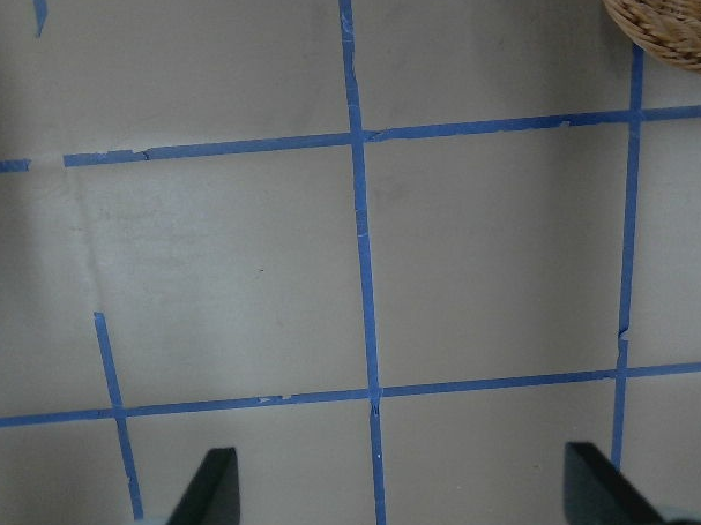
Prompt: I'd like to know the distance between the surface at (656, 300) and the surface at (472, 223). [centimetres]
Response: 18.9 centimeters

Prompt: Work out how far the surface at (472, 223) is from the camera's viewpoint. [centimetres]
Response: 47.3 centimeters

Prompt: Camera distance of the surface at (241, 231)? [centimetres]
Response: 47.4 centimeters

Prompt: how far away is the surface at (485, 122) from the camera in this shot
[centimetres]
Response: 45.1 centimeters

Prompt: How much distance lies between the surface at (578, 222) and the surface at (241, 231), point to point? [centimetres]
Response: 29.7 centimeters

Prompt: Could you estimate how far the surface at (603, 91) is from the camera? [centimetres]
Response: 44.6 centimeters

